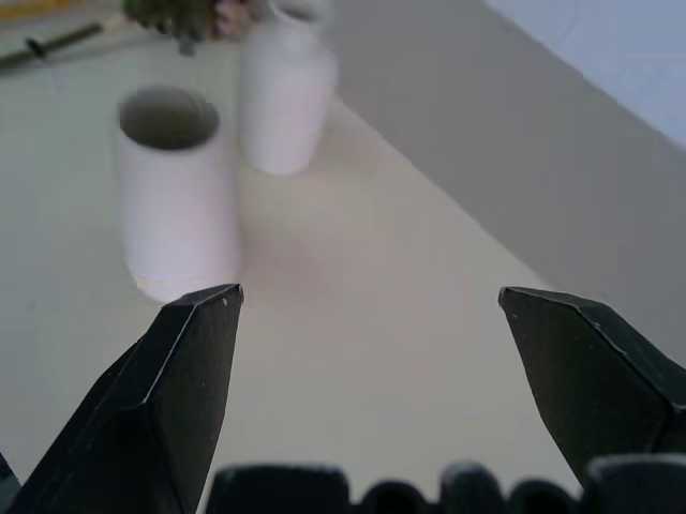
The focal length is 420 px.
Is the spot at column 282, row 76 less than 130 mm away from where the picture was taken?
no
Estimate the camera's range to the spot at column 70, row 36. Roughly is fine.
418 mm
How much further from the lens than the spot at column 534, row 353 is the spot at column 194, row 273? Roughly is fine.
202 mm
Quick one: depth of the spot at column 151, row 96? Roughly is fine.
235 mm
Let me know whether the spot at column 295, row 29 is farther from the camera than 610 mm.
no
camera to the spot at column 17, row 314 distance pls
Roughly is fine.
285 mm
